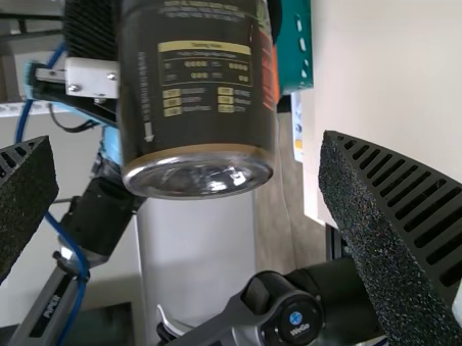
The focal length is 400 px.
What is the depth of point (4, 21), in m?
1.45
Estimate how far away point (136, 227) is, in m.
2.64
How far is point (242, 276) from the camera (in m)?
2.84
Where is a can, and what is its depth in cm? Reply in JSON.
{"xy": [197, 103], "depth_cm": 14.4}
